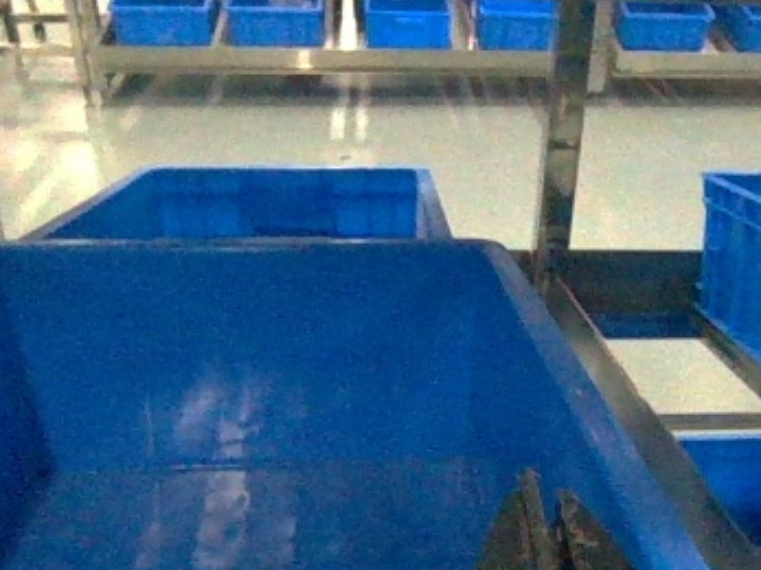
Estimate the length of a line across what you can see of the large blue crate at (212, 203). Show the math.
Actual size ≈ 33.4 cm
Opposite edges: (82, 203), (439, 203)
Size in pixels = 439 - 82 = 357 px
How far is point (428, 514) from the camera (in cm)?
59.6
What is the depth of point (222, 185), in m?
1.030
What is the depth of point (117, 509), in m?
0.593
